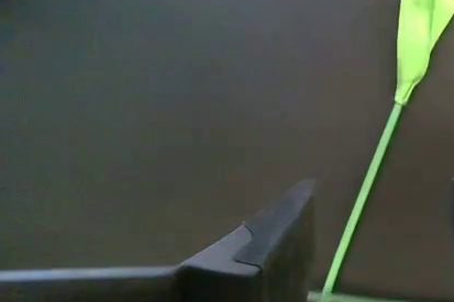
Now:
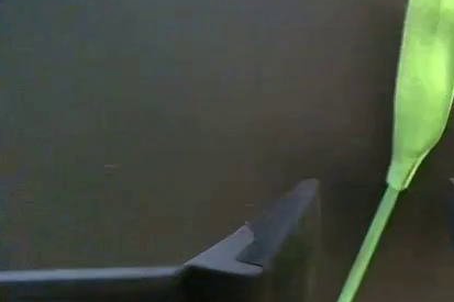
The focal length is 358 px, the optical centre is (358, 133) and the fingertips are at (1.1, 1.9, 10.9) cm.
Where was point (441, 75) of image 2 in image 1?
[422, 28]
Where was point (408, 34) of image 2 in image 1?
[402, 7]
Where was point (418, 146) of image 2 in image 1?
[412, 76]
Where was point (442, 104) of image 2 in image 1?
[425, 47]
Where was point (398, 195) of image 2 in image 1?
[399, 113]
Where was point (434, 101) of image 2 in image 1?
[419, 42]
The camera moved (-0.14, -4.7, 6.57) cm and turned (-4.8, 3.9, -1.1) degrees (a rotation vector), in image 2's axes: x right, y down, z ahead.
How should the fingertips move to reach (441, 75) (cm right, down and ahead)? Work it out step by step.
In image 1: (422, 28)
Lens distortion: small
Corrected for the turn = (422, 28) rotated by (4.8, -3.9, 1.1) degrees = (401, -3)
Parallax in y = -3 - 75 = -78 px
Pixels from centre = -3 - 133 = -136 px
Depth = (focal length × move down - pixels from centre × move ahead) / parallax = (358 × (-4.7) - (-136) × 6.57) / (-78) = (-1682.6 - (-893.52)) / (-78) = -789.08 / (-78) = 10.1 cm
Right of the camera = (x - centre x) × depth / focal length = (441 - 358) × 10.1 / 358 = 2.3 cm
Down from the camera = (y - centre y) × depth / focal length = (75 - 133) × 10.1 / 358 = -1.6 cm
From the fingertips = (right, down, depth) - fingertips = (2.3, -1.6, 10.1) - (1.1, 1.9, 10.9) = (1.2, -3.5, -0.8) cm
Is that point where the fingertips would close? no
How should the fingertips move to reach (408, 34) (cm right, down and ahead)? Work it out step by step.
In image 1: (402, 7)
Lens distortion: small
Corrected for the turn = (402, 7) rotated by (4.8, -3.9, 1.1) degrees = (381, -26)
Parallax in y = -26 - 34 = -60 px
Pixels from centre = -26 - 133 = -159 px
Depth = (focal length × move down - pixels from centre × move ahead) / parallax = (358 × (-4.7) - (-159) × 6.57) / (-60) = (-1682.6 - (-1044.63)) / (-60) = -637.97 / (-60) = 10.6 cm
Right of the camera = (x - centre x) × depth / focal length = (408 - 358) × 10.6 / 358 = 1.5 cm
Down from the camera = (y - centre y) × depth / focal length = (34 - 133) × 10.6 / 358 = -2.9 cm
From the fingertips = (right, down, depth) - fingertips = (1.5, -2.9, 10.6) - (1.1, 1.9, 10.9) = (0.4, -4.8, -0.3) cm
Is that point where the fingertips would close? no
